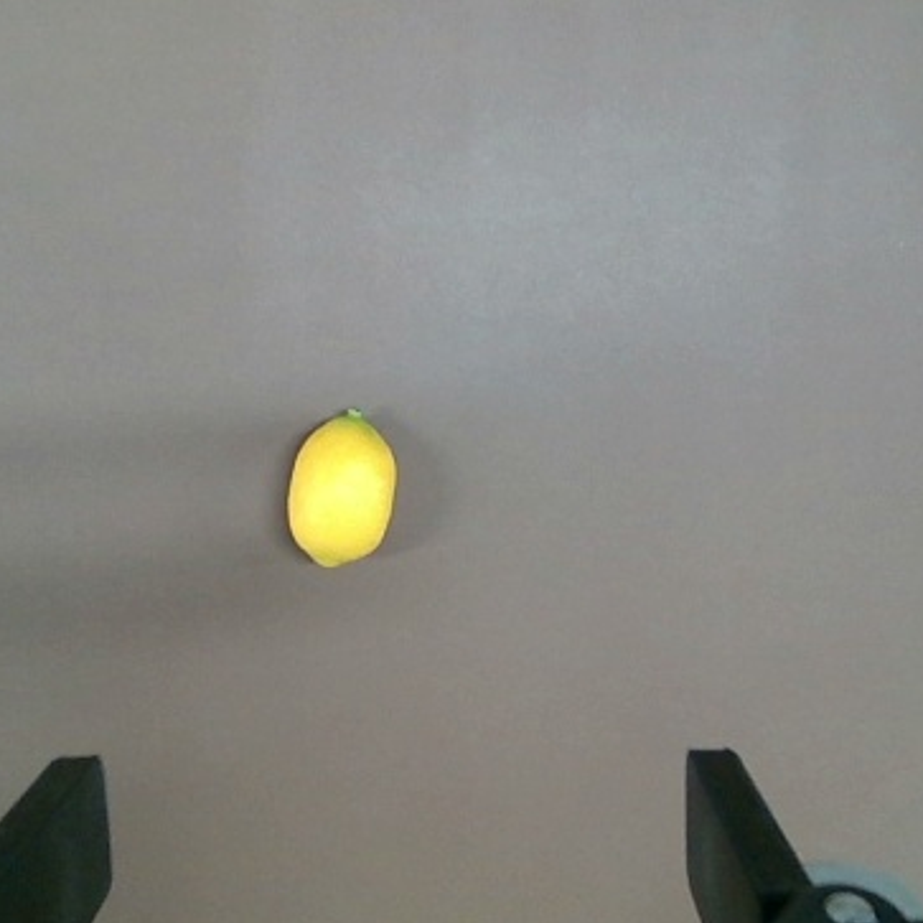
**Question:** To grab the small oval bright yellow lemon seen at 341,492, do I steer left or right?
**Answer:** left

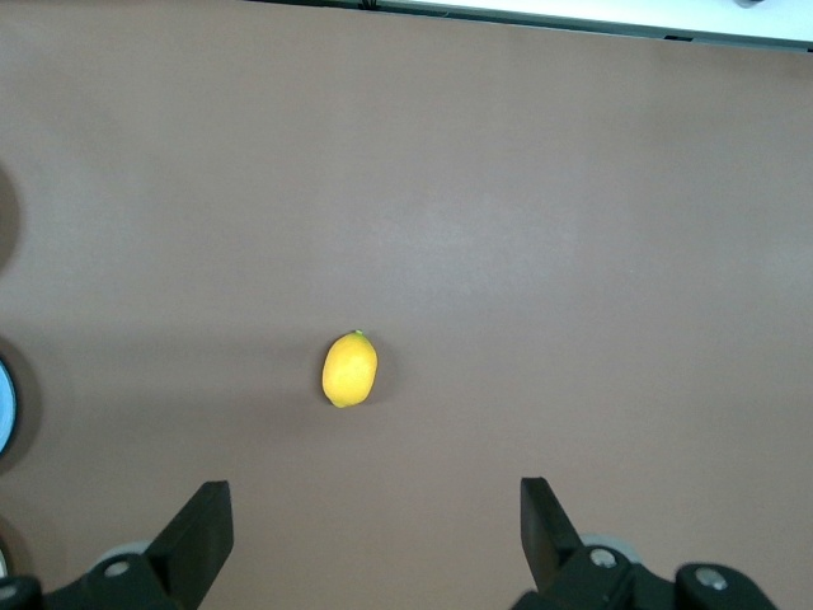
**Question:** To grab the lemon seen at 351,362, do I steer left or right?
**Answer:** left

